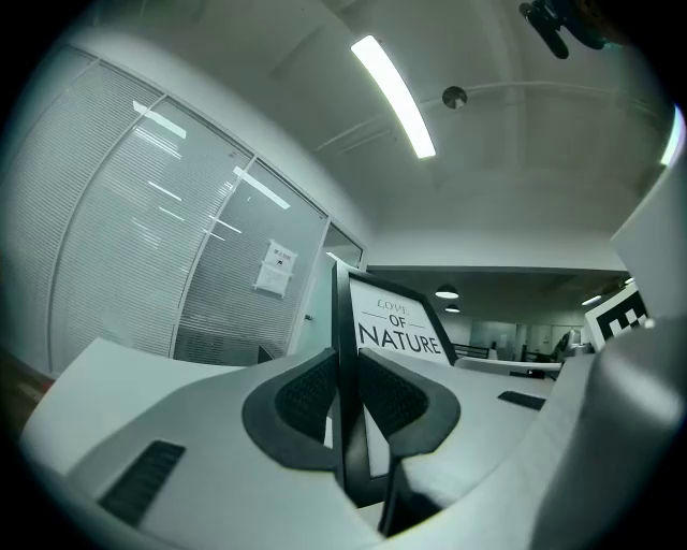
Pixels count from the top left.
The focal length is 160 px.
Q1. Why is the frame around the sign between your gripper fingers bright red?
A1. The frame around the sign is actually black, not red.

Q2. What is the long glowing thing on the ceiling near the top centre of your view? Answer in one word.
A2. Light

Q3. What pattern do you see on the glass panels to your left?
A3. Fine horizontal lines

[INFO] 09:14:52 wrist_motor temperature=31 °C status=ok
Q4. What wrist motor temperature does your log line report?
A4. The log line reports a wrist motor temperature of 31 °C.

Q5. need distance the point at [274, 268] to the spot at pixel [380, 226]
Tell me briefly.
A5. approx 1.97 m

